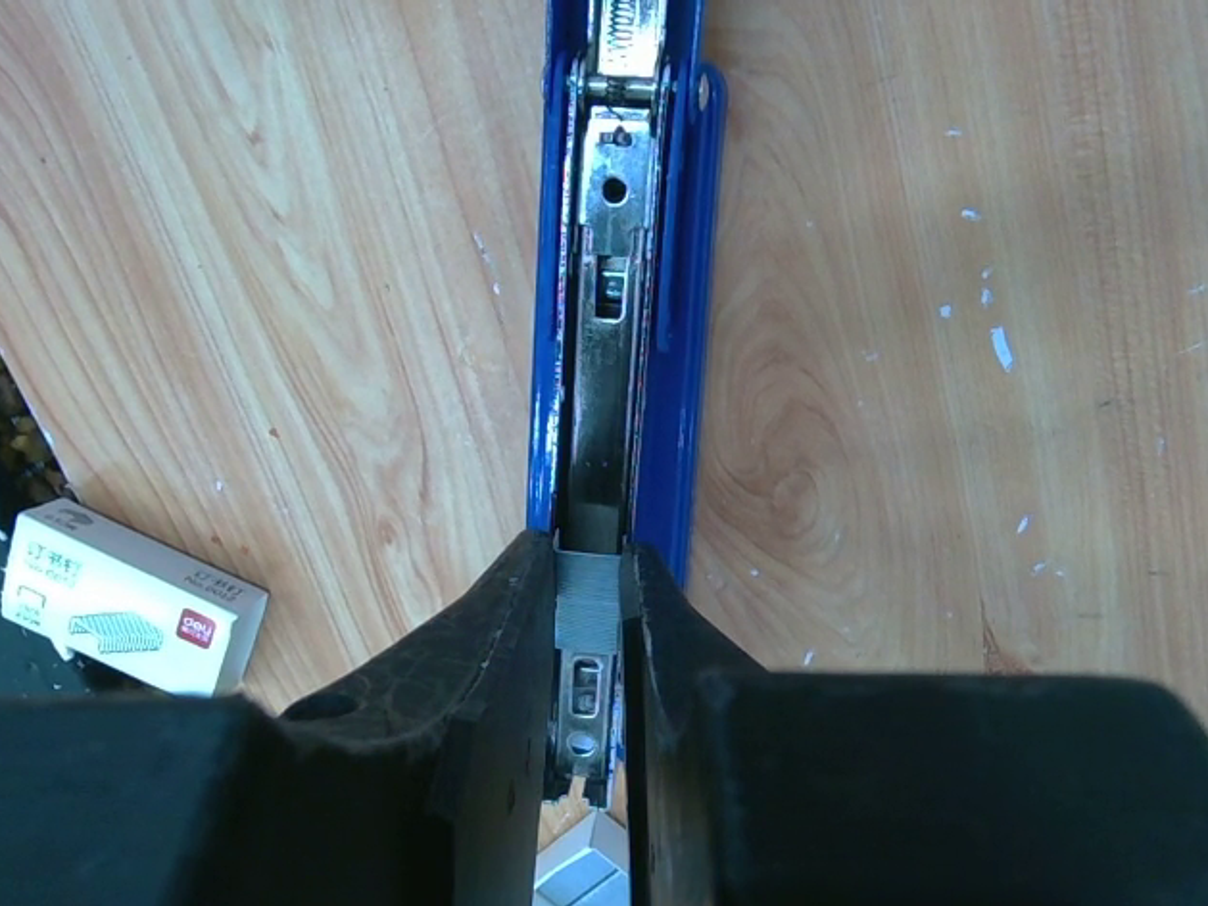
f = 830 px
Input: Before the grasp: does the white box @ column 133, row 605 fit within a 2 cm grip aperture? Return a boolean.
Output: False
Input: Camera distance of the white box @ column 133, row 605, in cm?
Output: 18.6 cm or so.
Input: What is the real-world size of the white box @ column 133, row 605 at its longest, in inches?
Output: Somewhere around 2.3 in.
